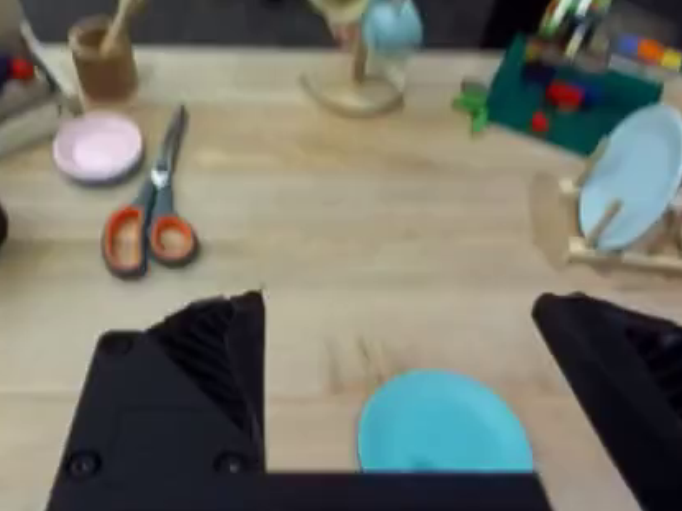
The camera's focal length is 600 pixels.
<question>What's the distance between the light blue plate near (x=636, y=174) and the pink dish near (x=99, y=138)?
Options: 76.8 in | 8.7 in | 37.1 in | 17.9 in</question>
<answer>17.9 in</answer>
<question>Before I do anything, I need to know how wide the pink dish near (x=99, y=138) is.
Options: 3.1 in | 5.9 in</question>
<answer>3.1 in</answer>
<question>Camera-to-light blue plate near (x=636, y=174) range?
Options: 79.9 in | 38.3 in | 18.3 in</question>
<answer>18.3 in</answer>
